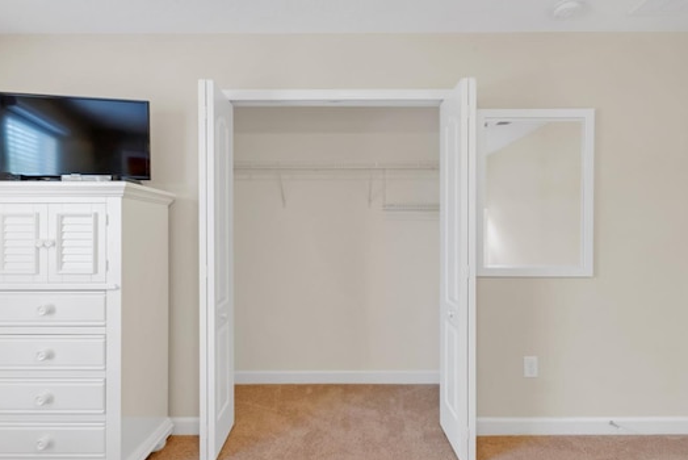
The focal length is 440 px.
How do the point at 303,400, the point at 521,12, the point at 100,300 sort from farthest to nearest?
1. the point at 303,400
2. the point at 521,12
3. the point at 100,300

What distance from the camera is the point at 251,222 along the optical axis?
373cm

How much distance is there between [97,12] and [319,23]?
47.8 inches

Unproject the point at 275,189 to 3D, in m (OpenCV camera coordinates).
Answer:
(-0.58, -0.33, 3.72)

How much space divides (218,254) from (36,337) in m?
0.92

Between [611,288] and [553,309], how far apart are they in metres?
0.37

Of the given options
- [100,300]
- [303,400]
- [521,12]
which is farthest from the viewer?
[303,400]

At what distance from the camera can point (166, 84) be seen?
2681 mm

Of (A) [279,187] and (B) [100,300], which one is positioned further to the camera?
(A) [279,187]

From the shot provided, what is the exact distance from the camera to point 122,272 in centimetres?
206

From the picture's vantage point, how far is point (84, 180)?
87.0 inches

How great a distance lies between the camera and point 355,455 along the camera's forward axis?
7.78ft

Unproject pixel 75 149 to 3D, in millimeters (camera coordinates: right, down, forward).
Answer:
(-1449, -433, 2381)

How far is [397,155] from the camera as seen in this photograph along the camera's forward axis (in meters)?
3.72

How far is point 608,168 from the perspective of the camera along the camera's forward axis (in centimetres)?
266

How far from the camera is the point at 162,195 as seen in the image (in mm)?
2427

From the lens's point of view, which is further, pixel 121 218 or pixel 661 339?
pixel 661 339

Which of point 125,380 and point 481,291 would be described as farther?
point 481,291

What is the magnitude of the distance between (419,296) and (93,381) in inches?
98.4

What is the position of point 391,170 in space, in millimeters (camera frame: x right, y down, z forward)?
(405, -499, 3711)

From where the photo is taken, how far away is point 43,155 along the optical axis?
7.71 feet

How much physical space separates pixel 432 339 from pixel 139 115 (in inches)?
109

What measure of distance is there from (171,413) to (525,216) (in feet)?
8.06
